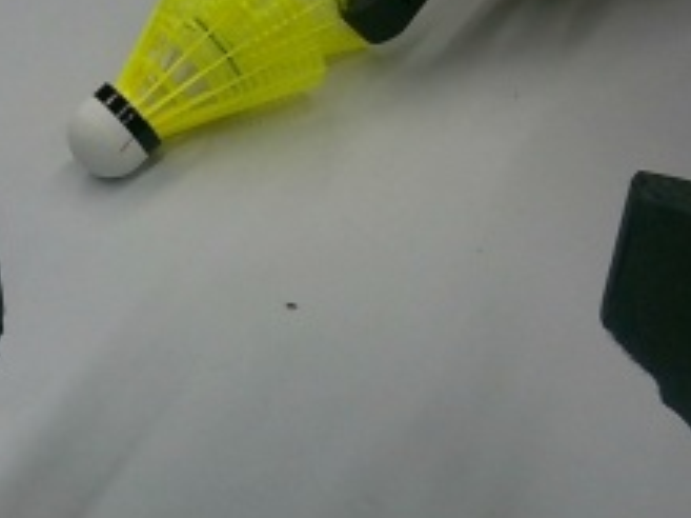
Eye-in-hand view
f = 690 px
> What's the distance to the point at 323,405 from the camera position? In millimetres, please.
Estimated at 164 mm.
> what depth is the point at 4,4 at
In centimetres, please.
Somewhere near 30.6 cm.
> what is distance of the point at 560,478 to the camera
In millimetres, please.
Roughly 153 mm from the viewpoint.
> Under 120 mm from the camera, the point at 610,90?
Nope.
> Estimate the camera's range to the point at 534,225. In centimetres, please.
It's roughly 20.1 cm from the lens.
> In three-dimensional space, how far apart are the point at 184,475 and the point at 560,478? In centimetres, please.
Close to 8.1 cm.
